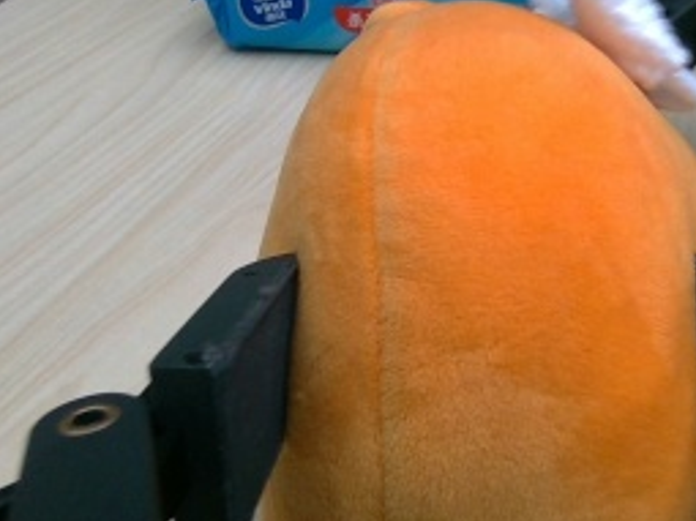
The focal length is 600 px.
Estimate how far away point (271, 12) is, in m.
0.298
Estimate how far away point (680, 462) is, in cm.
8.1
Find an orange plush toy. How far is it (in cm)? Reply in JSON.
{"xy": [500, 208], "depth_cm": 8.2}
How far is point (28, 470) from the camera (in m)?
0.056
